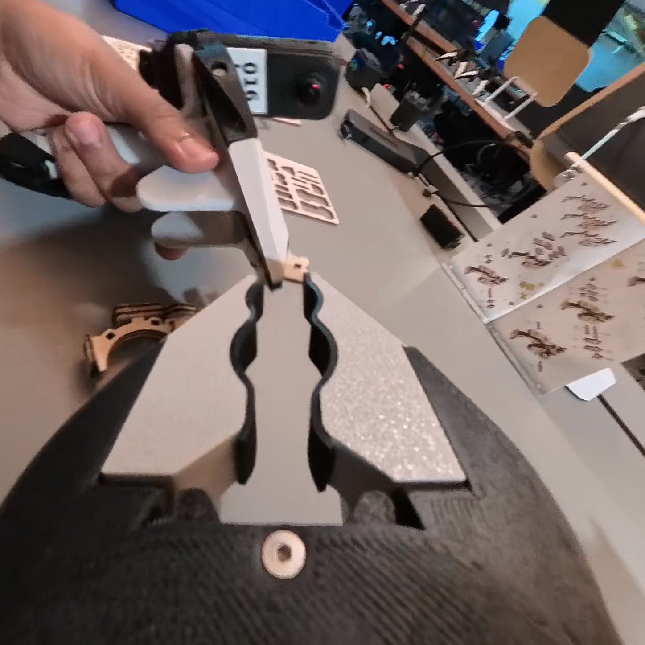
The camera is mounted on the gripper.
Query: The cut-out wooden sheet at (300, 191) is how far from the camera? No need to be exact.
Result: About 369 millimetres from the camera.
Query: How far from the camera would you say the table at (390, 248) is? No need to be exact.
Result: About 408 millimetres.
Query: Work out which of pixel (599, 425) and pixel (570, 100) is closer to the camera.
Result: Pixel (599, 425) is in front.
Query: Depth of pixel (149, 111) from the viewer? No need to be exact.
Result: Roughly 154 millimetres from the viewpoint.
Query: Pixel (538, 271) further away than pixel (493, 175)? Answer yes or no.
Result: no
Query: Which would the camera see as farther away: pixel (549, 355) or pixel (417, 375)?
Result: Pixel (549, 355).
